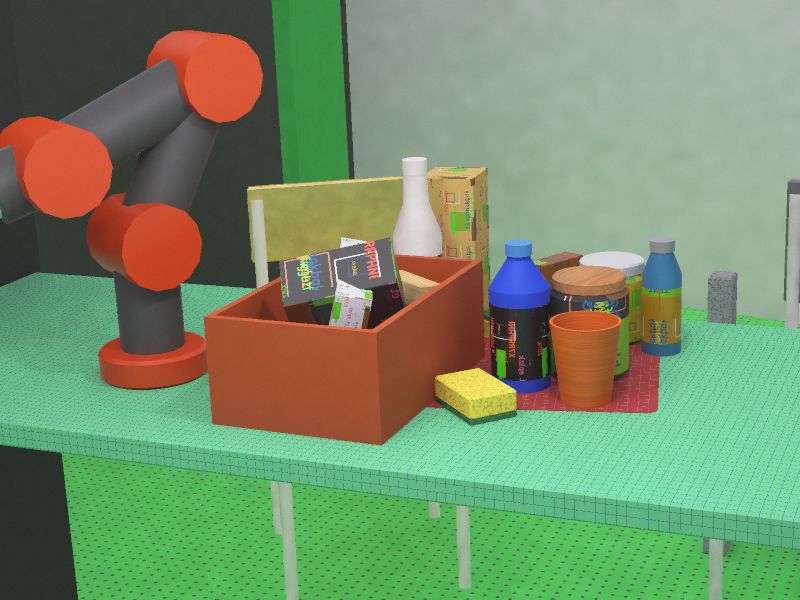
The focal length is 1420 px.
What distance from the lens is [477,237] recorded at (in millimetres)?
1803

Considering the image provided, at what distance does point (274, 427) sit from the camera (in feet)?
4.90

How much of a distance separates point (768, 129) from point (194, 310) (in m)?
3.26

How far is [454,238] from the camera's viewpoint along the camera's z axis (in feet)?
5.89

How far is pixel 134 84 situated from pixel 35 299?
0.57m

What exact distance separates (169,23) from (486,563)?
2513 millimetres

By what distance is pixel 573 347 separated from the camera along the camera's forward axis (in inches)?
58.98

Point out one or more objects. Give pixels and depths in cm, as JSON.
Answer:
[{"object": "cup", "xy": [585, 356], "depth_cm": 149.8}, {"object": "bottle", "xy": [661, 299], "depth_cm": 166.2}]

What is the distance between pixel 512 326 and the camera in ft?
5.11

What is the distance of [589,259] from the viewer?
1.73m

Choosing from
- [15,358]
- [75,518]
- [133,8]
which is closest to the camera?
[15,358]

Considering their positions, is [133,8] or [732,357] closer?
[732,357]

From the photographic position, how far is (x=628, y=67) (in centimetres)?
503.0

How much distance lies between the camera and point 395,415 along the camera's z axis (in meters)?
1.47

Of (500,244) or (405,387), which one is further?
(500,244)

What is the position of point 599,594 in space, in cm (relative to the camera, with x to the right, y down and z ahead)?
(43.1, 63.6, 306.7)

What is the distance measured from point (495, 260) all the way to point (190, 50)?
158.60 inches

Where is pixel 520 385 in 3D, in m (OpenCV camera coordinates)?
(0.134, 0.095, 1.574)
